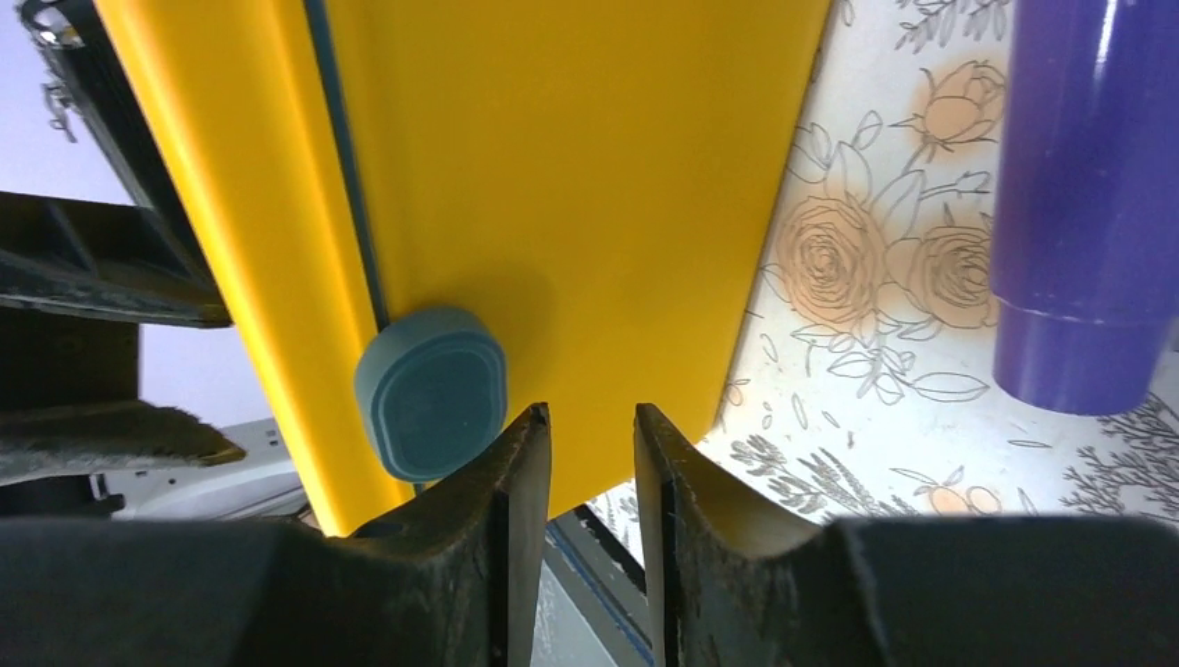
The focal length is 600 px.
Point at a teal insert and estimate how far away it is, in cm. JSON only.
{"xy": [431, 371], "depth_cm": 13.2}
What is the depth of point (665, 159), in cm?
15.0
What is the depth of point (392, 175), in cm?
11.3
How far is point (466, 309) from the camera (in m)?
0.141
